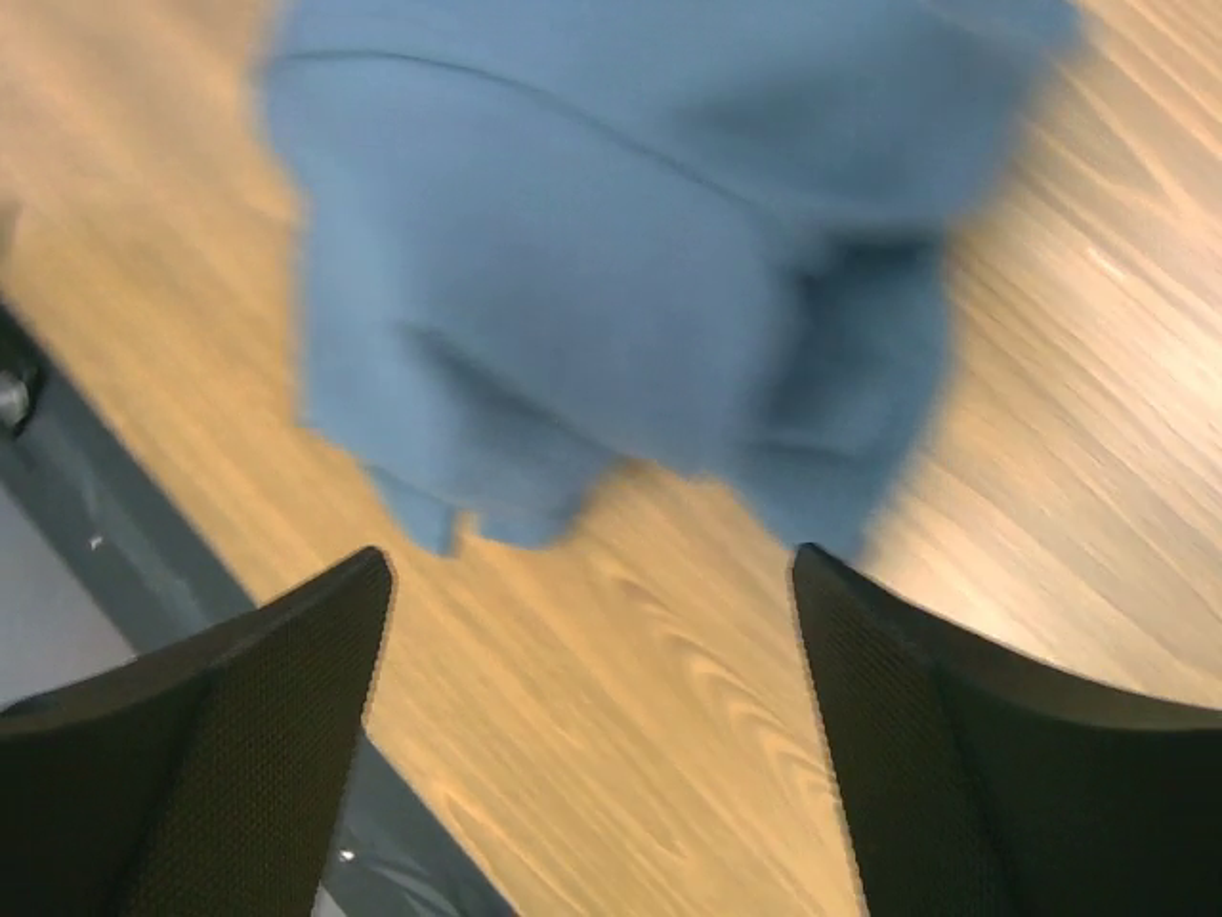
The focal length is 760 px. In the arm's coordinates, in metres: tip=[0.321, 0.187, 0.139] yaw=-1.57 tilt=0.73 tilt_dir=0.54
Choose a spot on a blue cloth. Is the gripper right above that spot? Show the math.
Blue cloth: at (510, 268)
Where the gripper would land: (738, 443)
Error right in the image ≈ -0.048 m
Error up in the image ≈ 0.056 m
Image right, in the arm's axes = (cos(yaw), sin(yaw)) = (cos(-1.57), sin(-1.57)) = (0.001, -1.000)
Image up, in the arm's axes = (-sin(yaw), cos(yaw)) = (1.000, 0.001)
Move = error right · image right + error up · image up = -0.048 · (0.001, -1.000) + 0.056 · (1.000, 0.001) = (0.056, 0.048) m
New position = tip + move = (0.321, 0.187) + (0.056, 0.048) = (0.377, 0.235) m
Distance to move = √(0.056² + 0.048²) = 0.074 m
Lined up (within 0.02 m)? 0.074 ≥ 0.02, so no
